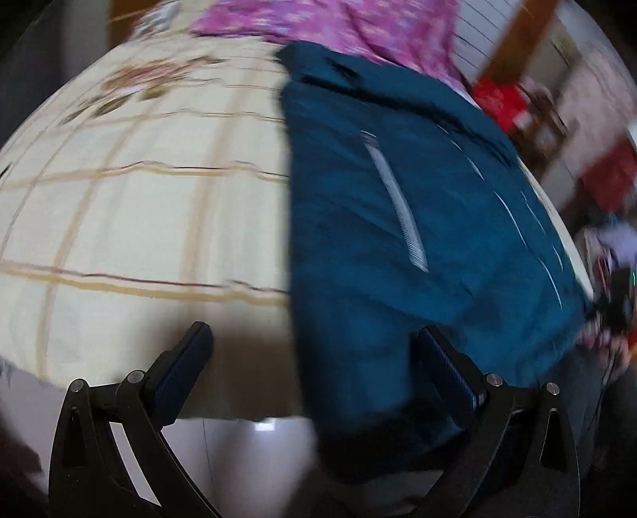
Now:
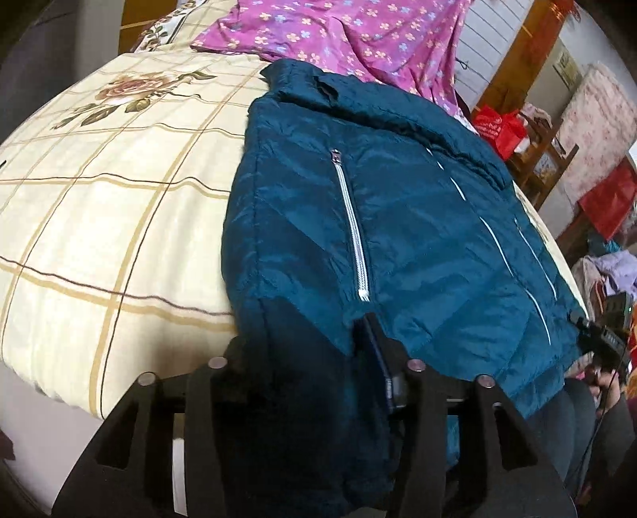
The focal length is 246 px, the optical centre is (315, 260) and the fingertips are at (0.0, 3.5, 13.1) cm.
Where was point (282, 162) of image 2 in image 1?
[328, 146]
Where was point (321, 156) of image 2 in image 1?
[359, 140]
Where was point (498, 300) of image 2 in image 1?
[518, 270]
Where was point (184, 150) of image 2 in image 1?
[223, 135]
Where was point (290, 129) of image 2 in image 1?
[326, 113]
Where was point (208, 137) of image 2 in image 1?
[244, 121]
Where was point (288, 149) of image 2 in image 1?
[330, 133]
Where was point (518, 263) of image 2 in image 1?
[531, 238]
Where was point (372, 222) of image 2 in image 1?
[417, 203]
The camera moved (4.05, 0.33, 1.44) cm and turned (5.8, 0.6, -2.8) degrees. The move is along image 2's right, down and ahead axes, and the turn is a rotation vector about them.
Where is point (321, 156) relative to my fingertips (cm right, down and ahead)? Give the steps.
In image 1: (359, 140)
Lens distortion: too large to triangulate
Depth by eye: about 21.3 cm
Right of the camera: about 0.5 cm
Down from the camera: about -9.6 cm
Offset = (right, down, depth) - fingertips = (0.5, -9.6, 21.3) - (0.0, 3.5, 13.1) = (0.5, -13.1, 8.2) cm
Between the fingers? no
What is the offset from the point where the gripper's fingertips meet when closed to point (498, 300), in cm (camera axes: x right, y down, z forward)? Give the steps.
In image 1: (518, 270)
Lens distortion: too large to triangulate
Depth by eye: about 15.3 cm
Right of the camera: about 14.5 cm
Down from the camera: about 3.1 cm
Offset = (right, down, depth) - fingertips = (14.5, 3.1, 15.3) - (0.0, 3.5, 13.1) = (14.5, -0.4, 2.2) cm
Between the fingers? no
